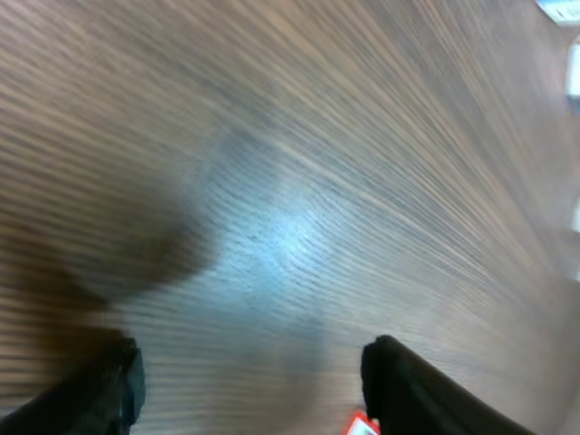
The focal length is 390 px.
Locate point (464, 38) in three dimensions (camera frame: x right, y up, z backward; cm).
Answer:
(6.2, 6.4, -14.5)

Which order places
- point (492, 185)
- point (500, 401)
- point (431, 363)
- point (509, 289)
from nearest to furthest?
point (492, 185) < point (431, 363) < point (509, 289) < point (500, 401)

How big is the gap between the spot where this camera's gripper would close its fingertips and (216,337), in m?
0.020

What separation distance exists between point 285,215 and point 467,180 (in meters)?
0.106

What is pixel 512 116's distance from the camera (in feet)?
0.628

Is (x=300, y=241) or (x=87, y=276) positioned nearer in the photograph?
(x=87, y=276)

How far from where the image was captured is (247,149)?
3.86 inches

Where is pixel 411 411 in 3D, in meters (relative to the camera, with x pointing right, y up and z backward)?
(0.024, -0.038, -0.079)

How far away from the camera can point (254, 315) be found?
11.9 cm

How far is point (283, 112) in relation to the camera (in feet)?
0.335

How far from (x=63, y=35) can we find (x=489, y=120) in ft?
0.554

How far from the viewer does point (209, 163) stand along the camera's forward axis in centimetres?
9.2

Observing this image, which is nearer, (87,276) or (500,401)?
(87,276)

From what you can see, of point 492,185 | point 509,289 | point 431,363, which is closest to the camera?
point 492,185

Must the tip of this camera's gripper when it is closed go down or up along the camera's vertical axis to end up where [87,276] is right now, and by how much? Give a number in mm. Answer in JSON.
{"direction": "up", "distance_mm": 21}

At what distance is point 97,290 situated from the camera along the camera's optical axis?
8.3cm

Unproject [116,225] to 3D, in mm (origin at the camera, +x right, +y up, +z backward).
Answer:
(-37, -2, -82)

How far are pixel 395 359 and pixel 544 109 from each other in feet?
0.616

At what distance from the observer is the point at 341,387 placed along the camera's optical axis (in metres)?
0.166

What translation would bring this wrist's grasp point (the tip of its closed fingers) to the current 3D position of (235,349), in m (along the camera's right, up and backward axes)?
(-0.008, -0.006, -0.023)

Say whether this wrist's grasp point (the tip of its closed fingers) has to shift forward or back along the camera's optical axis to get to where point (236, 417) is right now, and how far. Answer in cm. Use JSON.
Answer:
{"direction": "forward", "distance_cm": 3.3}

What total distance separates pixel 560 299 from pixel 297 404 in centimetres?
33.4

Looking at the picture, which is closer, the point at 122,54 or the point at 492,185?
the point at 122,54

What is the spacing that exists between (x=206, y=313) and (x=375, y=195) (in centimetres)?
7.1

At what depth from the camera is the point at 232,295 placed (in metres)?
0.110

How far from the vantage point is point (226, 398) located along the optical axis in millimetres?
122

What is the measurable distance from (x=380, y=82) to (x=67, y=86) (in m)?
0.089
